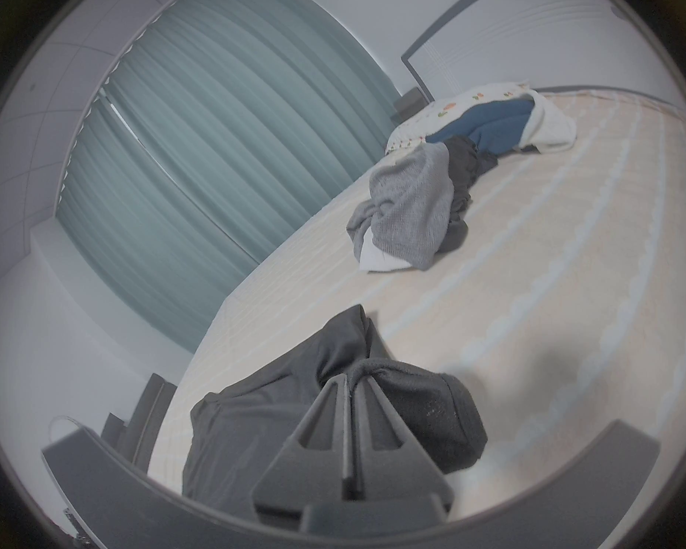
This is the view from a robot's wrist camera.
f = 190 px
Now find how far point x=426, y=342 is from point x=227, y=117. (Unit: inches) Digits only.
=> 65.6
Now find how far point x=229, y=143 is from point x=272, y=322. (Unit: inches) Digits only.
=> 54.1
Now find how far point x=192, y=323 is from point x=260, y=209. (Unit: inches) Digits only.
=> 58.2
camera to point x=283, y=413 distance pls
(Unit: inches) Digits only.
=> 8.2
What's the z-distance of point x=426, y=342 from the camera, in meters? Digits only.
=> 0.169
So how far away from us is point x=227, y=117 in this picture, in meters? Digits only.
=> 0.979
